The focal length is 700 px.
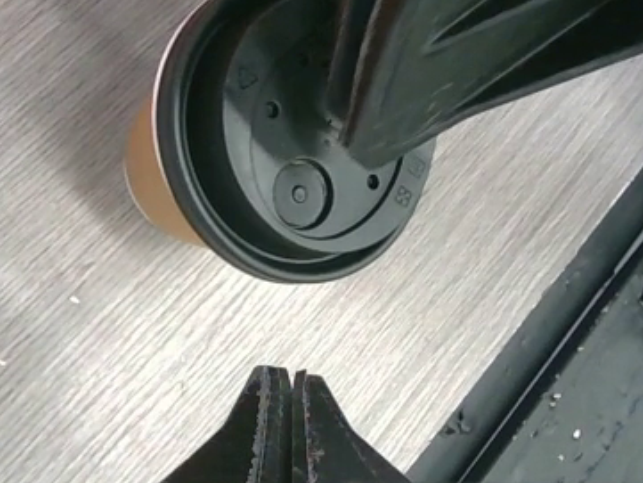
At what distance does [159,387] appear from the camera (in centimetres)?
27.9

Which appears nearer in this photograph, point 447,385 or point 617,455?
point 447,385

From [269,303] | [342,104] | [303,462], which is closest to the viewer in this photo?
[303,462]

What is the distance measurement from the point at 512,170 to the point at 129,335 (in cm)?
21.8

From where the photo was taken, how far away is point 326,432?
102 mm

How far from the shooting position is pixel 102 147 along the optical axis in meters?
0.27

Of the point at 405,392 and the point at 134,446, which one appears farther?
the point at 405,392

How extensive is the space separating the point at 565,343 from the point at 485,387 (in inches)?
2.62

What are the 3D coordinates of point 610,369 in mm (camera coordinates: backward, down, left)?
(-413, 76, -171)

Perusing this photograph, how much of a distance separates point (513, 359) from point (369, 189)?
220 mm

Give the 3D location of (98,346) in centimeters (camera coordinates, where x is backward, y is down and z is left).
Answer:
(-26.7, 4.1, 8.7)

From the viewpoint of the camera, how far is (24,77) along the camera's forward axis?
0.26m

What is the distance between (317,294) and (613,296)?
0.20 m

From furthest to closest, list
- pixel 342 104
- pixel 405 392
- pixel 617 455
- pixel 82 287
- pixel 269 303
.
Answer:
1. pixel 617 455
2. pixel 405 392
3. pixel 269 303
4. pixel 82 287
5. pixel 342 104

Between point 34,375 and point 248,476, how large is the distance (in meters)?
0.20

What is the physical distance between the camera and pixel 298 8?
0.610 ft

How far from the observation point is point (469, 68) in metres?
0.16

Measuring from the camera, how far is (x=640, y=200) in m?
0.43

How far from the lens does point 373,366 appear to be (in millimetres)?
331

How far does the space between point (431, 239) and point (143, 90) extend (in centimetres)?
15.5

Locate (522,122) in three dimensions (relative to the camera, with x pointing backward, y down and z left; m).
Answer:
(-0.382, -0.063, -0.107)

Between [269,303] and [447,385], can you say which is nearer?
[269,303]

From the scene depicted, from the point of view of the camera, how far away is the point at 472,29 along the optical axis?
15.1 cm
